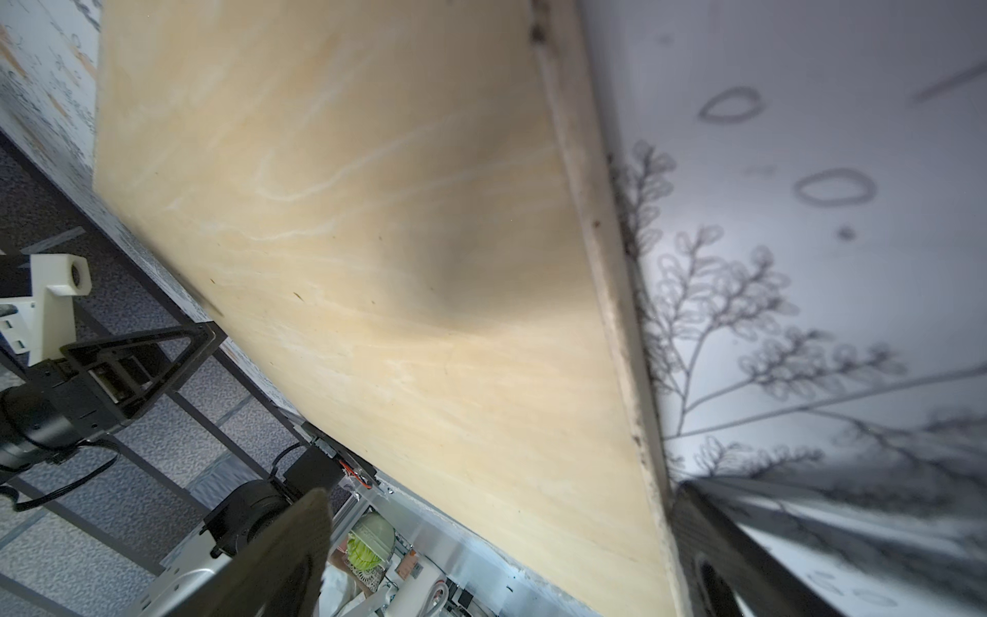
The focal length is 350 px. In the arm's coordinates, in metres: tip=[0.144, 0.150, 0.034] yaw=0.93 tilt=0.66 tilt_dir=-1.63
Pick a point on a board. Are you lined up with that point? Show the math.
Board: pixel (330, 161)
Spot straight below the gripper: (539, 438)
Offset right in the picture: about -0.063 m
Offset up in the picture: about 0.068 m
Picture right, in the arm's axes = (cos(yaw), sin(yaw)) = (cos(0.93), sin(0.93)) = (0.598, 0.802)
Picture up, in the arm's axes = (-sin(yaw), cos(yaw)) = (-0.802, 0.598)
Move = offset right * picture right + offset up * picture up = -0.063 * (0.598, 0.802) + 0.068 * (-0.802, 0.598) = (-0.092, -0.010) m
Target = tip + move = (0.144, 0.150) + (-0.092, -0.010) = (0.052, 0.140) m
Length of the move = sqrt((-0.092)^2 + (-0.010)^2) = 0.093 m
Lined up (within 0.02 m)? 0.093 >= 0.02, so no
